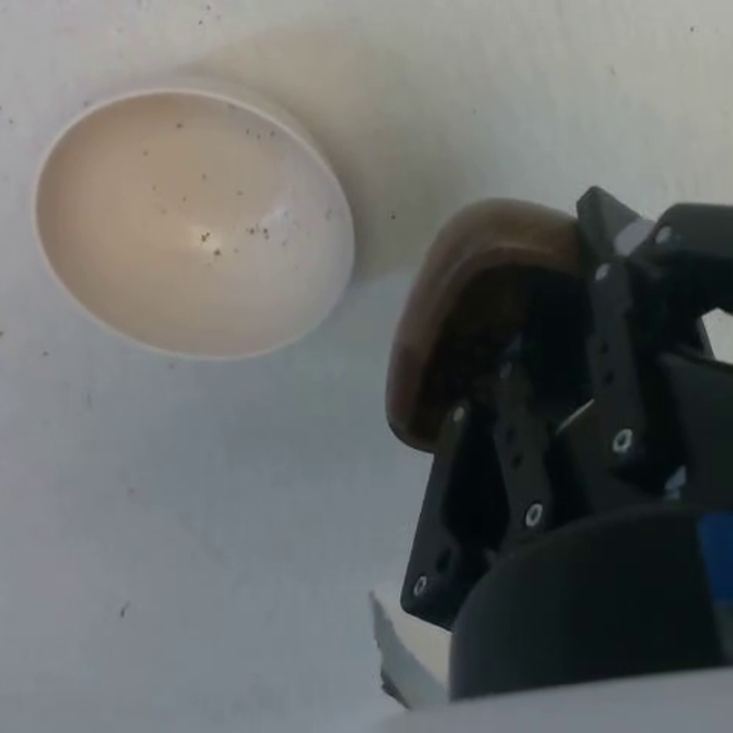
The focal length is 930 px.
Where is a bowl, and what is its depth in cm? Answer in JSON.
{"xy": [196, 222], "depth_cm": 40.8}
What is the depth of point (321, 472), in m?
0.519
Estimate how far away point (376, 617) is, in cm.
60.1
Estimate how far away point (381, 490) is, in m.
0.531
